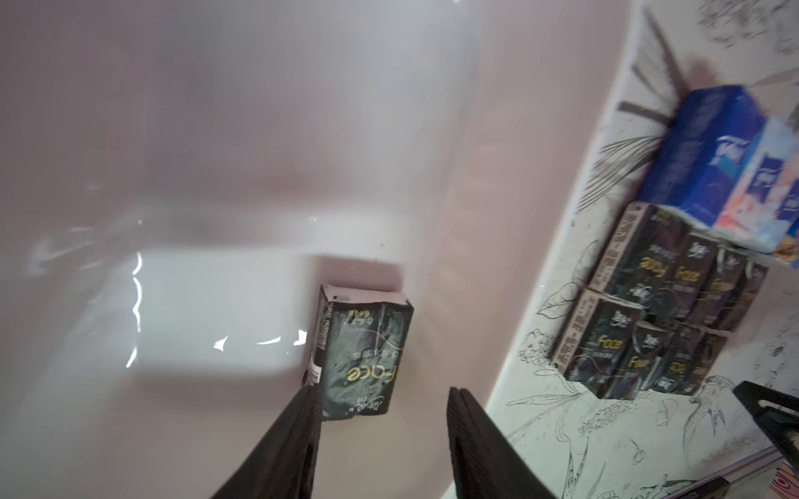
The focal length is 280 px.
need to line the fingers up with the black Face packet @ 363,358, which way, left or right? left
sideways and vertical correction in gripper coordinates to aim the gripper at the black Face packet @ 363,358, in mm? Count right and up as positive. (-12, -21)
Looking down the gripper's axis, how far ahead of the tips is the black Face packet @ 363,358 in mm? 38
